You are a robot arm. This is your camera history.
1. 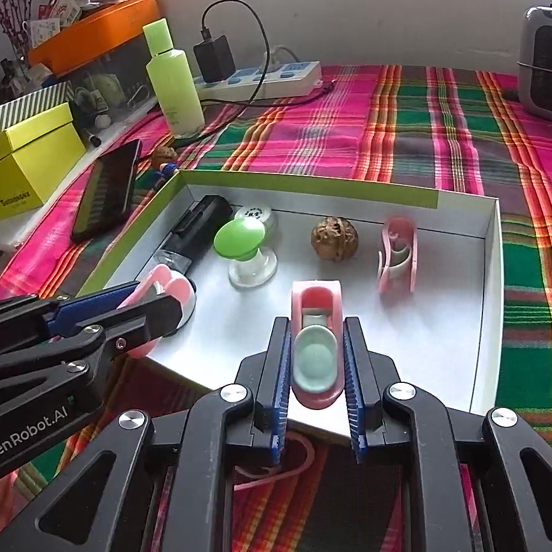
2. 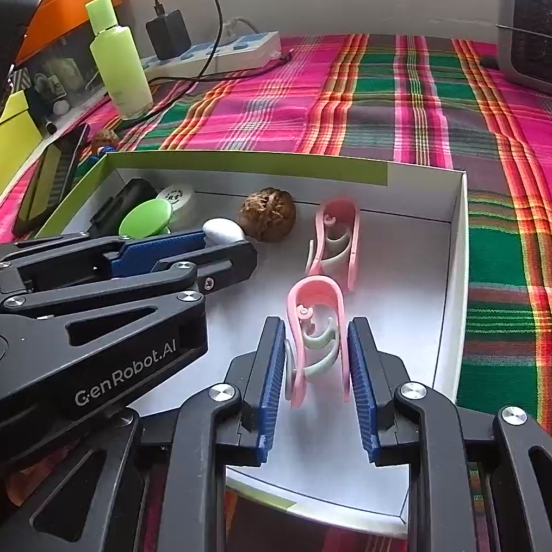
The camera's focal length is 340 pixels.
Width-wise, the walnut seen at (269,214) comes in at 2.9 centimeters.
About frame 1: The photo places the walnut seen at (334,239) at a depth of 19.5 centimeters.
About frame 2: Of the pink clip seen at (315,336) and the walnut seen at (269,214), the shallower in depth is the pink clip.
